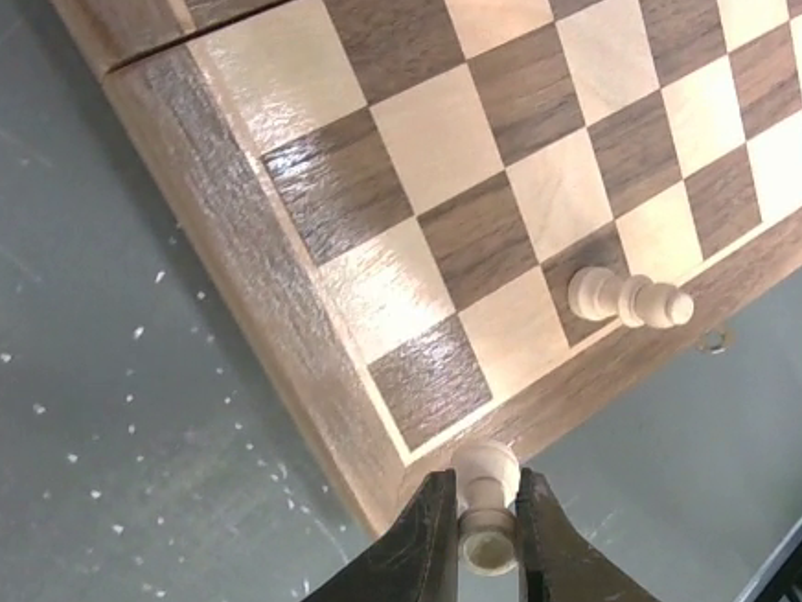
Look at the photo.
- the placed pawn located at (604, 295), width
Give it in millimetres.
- ~13 mm.
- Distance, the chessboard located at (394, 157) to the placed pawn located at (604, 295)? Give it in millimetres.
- ~72 mm.
